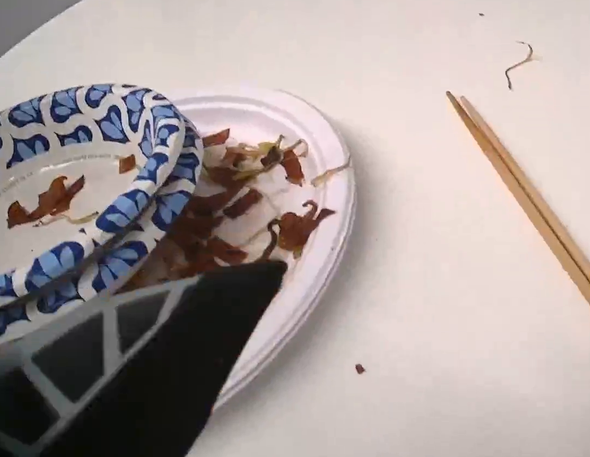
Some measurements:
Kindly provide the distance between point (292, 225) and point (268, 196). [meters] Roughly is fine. 0.04 meters
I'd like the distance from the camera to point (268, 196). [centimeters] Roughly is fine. 33 centimeters
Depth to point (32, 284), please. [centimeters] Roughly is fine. 24 centimeters
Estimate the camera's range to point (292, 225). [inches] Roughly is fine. 12 inches
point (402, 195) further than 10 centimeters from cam yes
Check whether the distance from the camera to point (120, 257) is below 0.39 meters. yes
